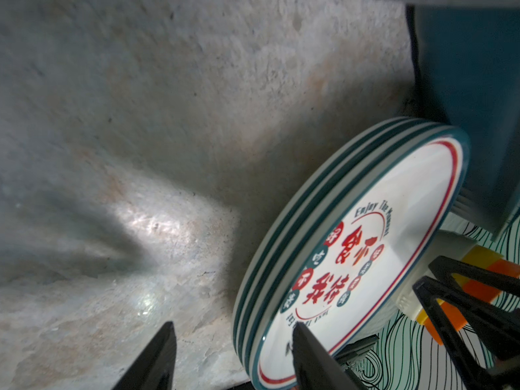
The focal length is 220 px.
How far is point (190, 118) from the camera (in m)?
0.084
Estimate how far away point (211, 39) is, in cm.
7.6
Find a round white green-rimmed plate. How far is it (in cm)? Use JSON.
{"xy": [407, 183], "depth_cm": 14.8}
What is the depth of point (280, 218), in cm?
10.4
